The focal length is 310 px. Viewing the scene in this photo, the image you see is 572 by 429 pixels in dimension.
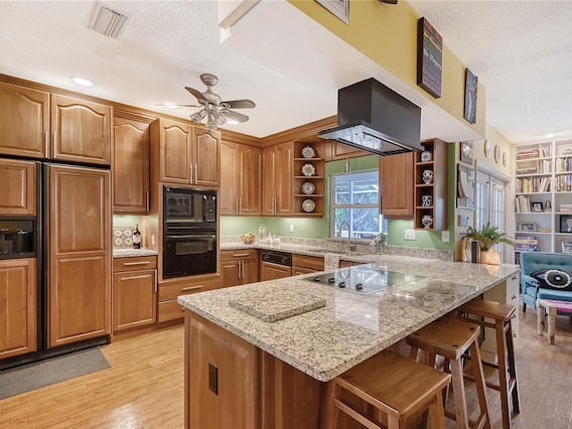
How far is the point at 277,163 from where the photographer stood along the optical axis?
473cm

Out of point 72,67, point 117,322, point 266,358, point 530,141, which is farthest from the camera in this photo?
point 530,141

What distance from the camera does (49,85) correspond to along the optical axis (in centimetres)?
296

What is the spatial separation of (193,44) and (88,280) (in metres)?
2.37

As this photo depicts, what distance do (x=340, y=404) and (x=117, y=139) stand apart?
137 inches

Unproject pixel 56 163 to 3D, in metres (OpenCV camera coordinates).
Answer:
(-2.15, -0.48, 2.89)

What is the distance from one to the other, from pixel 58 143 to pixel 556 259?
5924 millimetres

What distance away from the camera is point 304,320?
133cm

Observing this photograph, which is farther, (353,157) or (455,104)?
(353,157)

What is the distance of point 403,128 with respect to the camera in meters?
2.01

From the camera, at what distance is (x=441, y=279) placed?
2.27 metres

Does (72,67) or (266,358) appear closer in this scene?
(266,358)

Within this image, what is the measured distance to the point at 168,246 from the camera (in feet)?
11.8

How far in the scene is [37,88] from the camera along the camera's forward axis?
2919 millimetres

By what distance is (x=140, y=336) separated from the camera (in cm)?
339

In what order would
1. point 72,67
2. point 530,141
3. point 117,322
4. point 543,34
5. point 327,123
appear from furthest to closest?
1. point 530,141
2. point 327,123
3. point 117,322
4. point 72,67
5. point 543,34

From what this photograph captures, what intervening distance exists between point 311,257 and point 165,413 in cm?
224

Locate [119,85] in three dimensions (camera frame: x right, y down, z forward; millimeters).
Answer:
(-1602, -1243, 2968)

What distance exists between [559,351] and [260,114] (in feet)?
13.1

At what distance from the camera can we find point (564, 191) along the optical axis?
4731mm

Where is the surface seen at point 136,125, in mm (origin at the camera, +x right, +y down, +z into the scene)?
(-1767, -1052, 3651)

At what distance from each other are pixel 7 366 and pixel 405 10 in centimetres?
400
